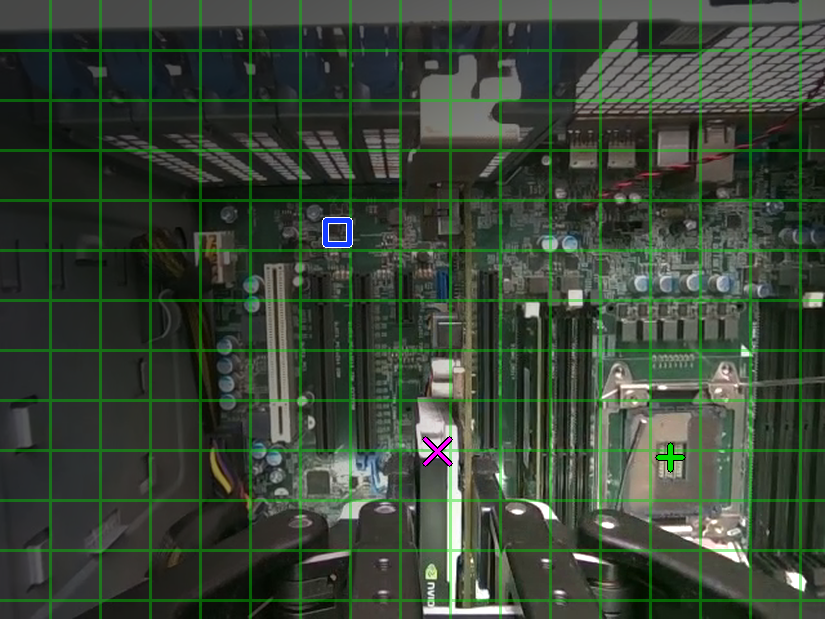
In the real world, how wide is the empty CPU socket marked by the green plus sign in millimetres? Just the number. 46
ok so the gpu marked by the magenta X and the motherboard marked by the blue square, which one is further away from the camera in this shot motherboard
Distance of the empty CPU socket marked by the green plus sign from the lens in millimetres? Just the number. 261
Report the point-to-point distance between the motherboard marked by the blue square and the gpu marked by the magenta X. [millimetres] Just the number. 145
